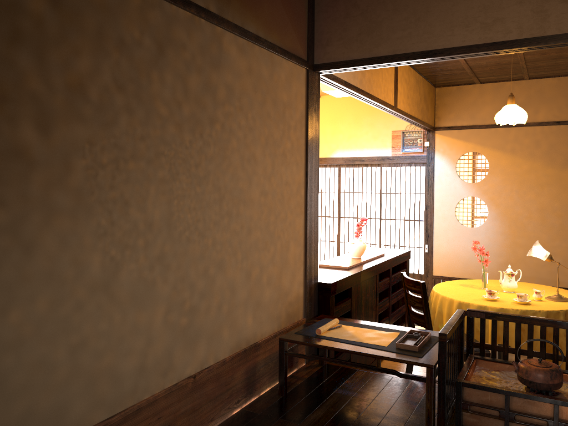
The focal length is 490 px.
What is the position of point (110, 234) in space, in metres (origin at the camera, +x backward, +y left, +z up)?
(-1.88, 0.66, -0.14)

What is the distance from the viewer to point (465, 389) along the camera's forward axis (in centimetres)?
233

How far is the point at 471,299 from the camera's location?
424 centimetres

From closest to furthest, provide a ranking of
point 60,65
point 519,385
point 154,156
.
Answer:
point 60,65 → point 154,156 → point 519,385

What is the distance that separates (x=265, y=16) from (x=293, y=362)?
7.09 ft

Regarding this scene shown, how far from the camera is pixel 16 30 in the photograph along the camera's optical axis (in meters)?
1.54

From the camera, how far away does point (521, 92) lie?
246 inches

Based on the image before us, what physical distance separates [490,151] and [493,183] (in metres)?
0.43

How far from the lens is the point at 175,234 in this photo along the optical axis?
7.21 ft

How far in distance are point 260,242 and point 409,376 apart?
3.49 feet

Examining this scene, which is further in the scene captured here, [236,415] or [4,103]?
[236,415]

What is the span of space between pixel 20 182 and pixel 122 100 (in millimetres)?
530

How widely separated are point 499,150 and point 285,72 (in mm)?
4349

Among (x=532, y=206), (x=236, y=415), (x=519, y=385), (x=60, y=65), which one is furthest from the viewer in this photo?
(x=532, y=206)

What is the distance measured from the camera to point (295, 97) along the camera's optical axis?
318cm

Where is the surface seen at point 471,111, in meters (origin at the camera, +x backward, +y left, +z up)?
(-6.55, -2.50, 1.17)

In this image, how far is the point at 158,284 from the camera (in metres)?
2.11

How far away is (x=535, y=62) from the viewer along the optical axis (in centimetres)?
544

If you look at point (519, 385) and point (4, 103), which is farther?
point (519, 385)

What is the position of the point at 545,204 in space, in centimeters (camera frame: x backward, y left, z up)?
(-615, -327, -8)

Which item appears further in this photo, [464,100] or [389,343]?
[464,100]

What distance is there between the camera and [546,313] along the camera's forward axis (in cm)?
387

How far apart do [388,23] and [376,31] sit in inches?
3.4
